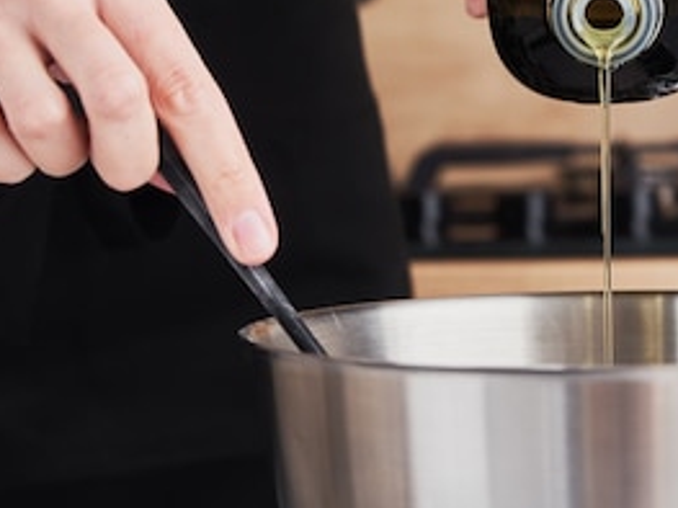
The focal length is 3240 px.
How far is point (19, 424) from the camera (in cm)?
123.2
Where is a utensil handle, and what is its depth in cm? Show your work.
Location: (241, 269)
Opposite edges: (163, 137), (315, 354)
Size in pixels = √((315 - 163)² + (354 - 137)²) = 265 px
Actual size ≈ 6.8 cm
Depth = focal length · actual size / size in pixels = 3240 · 6.8 / 265 = 83.1 cm
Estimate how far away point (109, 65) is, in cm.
82.0
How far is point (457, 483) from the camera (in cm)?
77.7
